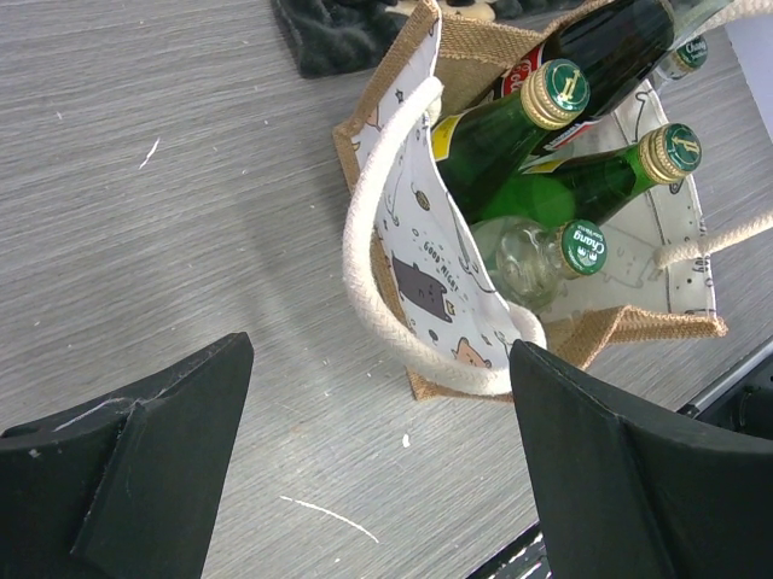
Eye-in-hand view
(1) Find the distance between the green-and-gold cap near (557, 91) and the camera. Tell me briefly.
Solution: Maybe 0.202 metres.
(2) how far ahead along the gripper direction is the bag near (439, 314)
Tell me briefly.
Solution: Roughly 0.101 metres.
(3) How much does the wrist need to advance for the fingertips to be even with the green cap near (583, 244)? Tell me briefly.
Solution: 0.075 metres in the pointing direction.
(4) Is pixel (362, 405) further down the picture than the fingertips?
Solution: Yes.
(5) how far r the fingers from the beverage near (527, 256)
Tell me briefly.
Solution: roughly 0.126 metres
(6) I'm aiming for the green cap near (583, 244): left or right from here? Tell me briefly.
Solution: I'd say right.
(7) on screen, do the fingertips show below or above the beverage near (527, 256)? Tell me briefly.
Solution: In the photo, the fingertips are below the beverage near (527, 256).
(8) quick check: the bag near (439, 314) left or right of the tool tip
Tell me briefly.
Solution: Confirmed: right.
